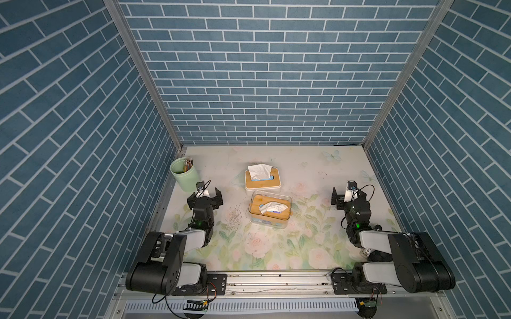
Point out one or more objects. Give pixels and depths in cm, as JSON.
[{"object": "pens in cup", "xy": [187, 163], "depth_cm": 90.6}]
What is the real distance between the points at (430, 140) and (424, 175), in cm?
14.4
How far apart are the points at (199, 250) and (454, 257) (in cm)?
96.0
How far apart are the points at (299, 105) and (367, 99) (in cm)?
35.1
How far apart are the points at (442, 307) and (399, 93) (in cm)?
90.6
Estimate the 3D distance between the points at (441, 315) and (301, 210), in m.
0.610
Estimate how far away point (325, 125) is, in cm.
115.5
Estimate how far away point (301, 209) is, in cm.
95.7
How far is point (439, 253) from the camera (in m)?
0.455
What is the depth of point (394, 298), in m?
0.731
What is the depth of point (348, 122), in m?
1.140
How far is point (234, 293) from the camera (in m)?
0.733
